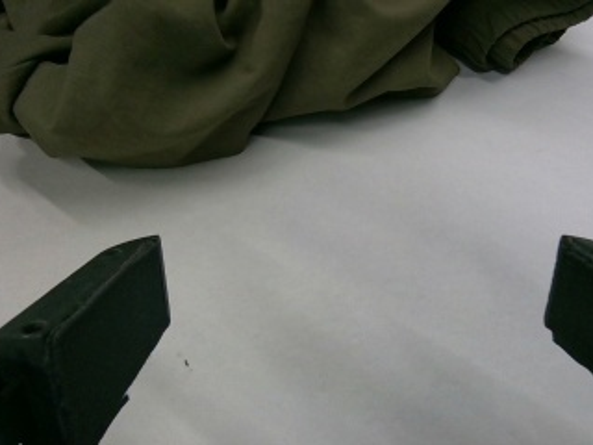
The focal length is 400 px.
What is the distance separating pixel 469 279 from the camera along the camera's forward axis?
5.52 inches

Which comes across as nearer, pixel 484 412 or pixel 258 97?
pixel 484 412

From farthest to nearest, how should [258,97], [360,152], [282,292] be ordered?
[360,152], [258,97], [282,292]

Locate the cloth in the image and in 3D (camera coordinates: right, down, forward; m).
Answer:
[208, 76], at (-0.035, -0.058, 0.162)

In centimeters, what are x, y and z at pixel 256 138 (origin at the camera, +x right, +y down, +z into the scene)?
(-1.9, -4.0, 19.3)

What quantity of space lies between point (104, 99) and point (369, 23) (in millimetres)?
109

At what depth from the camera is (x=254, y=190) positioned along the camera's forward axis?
171 mm

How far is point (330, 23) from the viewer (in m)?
0.172

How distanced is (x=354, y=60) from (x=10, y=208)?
156 mm

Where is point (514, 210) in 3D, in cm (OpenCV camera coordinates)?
(8.9, -0.5, 15.9)

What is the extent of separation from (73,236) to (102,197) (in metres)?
0.021

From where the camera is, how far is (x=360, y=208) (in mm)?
163

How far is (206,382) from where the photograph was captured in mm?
122

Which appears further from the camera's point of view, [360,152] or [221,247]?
[360,152]

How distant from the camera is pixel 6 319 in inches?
5.45

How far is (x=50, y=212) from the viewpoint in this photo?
0.168 metres

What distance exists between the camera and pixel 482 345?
0.125 meters
